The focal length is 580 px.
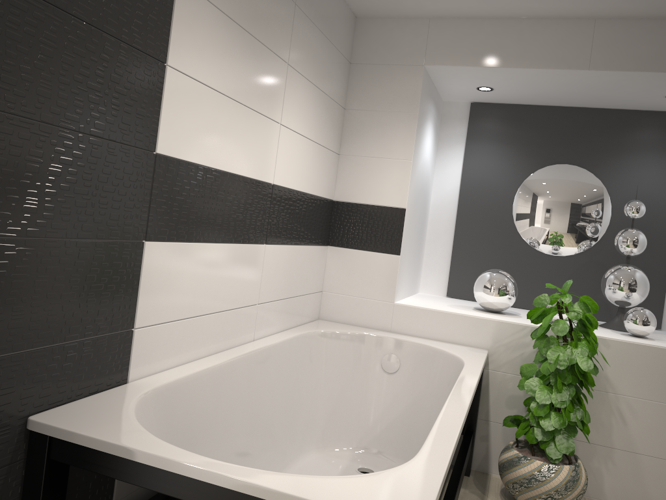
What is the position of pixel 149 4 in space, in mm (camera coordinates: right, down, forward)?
(-543, -667, 1703)

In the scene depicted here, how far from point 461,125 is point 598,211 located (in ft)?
3.58

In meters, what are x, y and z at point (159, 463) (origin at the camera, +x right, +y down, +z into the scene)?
(-0.40, 0.53, 1.31)

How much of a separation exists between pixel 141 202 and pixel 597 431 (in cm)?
259

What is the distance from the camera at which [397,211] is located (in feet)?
11.1

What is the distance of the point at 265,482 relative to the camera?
4.09ft

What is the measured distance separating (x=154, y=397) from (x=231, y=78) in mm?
1183

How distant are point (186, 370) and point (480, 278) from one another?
2.04 metres

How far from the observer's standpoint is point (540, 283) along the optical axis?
12.8ft

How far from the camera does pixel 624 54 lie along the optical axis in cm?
303

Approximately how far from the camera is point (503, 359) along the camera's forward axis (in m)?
3.18

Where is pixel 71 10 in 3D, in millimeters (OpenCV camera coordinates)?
(-649, -546, 1430)

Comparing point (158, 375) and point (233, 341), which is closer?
point (158, 375)

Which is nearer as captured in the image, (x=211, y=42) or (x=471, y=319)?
(x=211, y=42)

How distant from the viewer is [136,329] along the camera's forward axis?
1.84 m

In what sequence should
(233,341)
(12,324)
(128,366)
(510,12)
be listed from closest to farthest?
(12,324)
(128,366)
(233,341)
(510,12)

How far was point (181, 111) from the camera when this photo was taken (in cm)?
192

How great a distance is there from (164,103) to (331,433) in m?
2.07

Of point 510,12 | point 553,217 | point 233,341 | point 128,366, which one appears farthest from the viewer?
point 553,217

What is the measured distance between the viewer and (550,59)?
315cm

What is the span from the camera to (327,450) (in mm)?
3105

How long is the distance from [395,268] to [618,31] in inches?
68.7

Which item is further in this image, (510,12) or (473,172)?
(473,172)
